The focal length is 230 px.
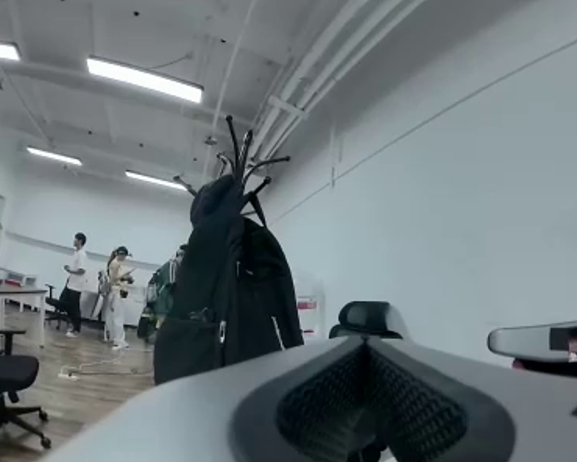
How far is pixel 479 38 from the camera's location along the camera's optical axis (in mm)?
783

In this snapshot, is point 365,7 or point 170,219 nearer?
point 365,7

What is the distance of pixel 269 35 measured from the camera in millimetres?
1994

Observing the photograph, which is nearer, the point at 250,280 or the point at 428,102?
the point at 250,280

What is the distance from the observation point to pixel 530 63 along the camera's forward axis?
1.748 ft

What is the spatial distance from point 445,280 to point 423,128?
0.86 metres

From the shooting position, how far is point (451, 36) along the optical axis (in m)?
0.97

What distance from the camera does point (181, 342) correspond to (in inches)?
17.31

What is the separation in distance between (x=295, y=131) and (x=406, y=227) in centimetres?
244.2

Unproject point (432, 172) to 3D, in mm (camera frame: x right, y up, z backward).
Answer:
(716, 304, -1016)

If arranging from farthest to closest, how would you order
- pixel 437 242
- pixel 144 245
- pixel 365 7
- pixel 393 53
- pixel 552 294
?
pixel 144 245 → pixel 393 53 → pixel 365 7 → pixel 437 242 → pixel 552 294

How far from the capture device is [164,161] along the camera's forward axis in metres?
4.03

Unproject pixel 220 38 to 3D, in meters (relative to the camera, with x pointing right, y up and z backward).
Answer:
(-0.794, 1.892, -2.030)

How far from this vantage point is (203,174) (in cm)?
371.3

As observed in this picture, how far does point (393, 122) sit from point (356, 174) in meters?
0.46

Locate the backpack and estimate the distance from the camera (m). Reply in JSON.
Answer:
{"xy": [222, 295], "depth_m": 0.491}

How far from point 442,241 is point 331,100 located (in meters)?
2.02

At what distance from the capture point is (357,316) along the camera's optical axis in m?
1.20
